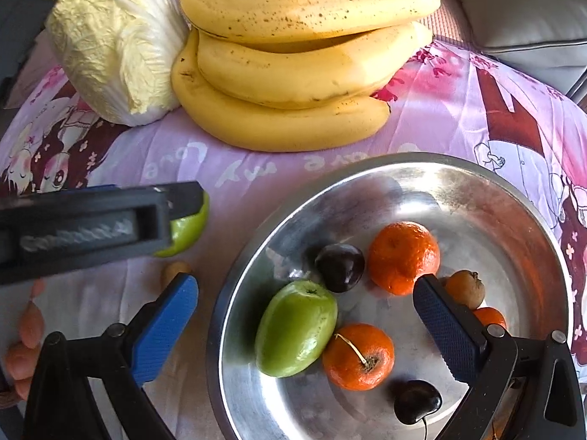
In image terms, the vertical direction the steel bowl at [488, 229] must move to reach the green fruit at [297, 326] is down.
Since the steel bowl at [488, 229] won't move, the green fruit at [297, 326] must go to the right in the image to meet it.
Left/right direction to push the dark cherry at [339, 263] to the brown fruit at [464, 287]: right.
